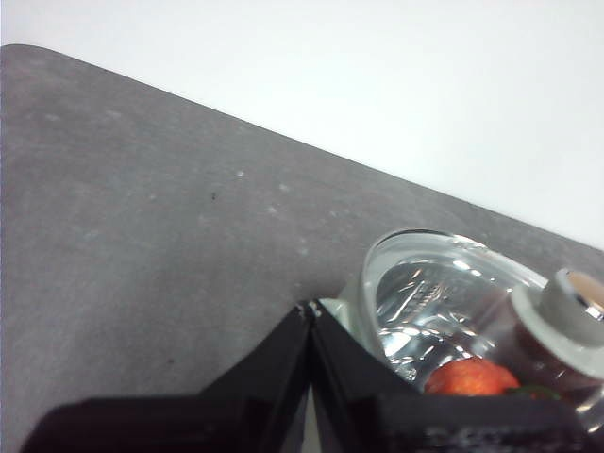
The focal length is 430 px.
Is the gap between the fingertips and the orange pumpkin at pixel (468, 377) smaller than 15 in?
yes

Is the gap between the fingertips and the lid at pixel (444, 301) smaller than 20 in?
yes

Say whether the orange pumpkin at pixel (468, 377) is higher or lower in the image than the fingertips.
lower

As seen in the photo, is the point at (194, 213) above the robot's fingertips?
yes

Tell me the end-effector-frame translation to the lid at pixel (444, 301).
right by 4.4 in, down by 4.4 in and forward by 7.8 in

